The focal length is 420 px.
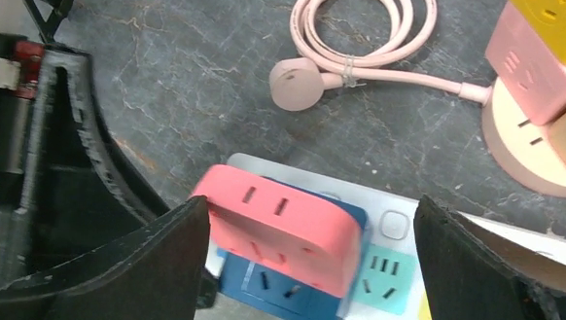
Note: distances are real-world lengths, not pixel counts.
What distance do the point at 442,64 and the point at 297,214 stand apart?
0.671 feet

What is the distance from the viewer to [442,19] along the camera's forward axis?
11.84 inches

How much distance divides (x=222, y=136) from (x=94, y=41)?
0.490 ft

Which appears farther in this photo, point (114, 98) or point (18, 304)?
point (114, 98)

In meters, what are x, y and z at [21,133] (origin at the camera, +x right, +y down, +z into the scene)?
(-0.088, -0.009, 0.148)

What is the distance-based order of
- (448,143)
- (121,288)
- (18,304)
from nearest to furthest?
(18,304) < (121,288) < (448,143)

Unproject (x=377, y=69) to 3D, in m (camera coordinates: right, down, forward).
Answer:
(0.069, -0.065, 0.299)

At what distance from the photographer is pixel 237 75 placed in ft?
1.08

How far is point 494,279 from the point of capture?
8.0 cm

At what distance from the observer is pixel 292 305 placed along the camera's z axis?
0.19m

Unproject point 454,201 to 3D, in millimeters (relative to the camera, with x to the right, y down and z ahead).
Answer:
(113, 27, 268)

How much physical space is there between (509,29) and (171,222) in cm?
20.3

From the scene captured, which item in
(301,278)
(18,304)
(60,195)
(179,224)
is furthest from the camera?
(301,278)

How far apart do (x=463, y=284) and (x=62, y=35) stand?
0.39 m

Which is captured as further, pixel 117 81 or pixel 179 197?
pixel 117 81

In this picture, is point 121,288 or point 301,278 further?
point 301,278

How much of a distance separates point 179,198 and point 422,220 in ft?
0.71

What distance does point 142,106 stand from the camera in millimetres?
340

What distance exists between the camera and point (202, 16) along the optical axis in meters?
0.35

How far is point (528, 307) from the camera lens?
0.220ft

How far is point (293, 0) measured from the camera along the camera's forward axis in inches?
13.13

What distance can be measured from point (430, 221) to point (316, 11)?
24.2 cm

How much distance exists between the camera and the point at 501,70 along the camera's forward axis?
24.5cm
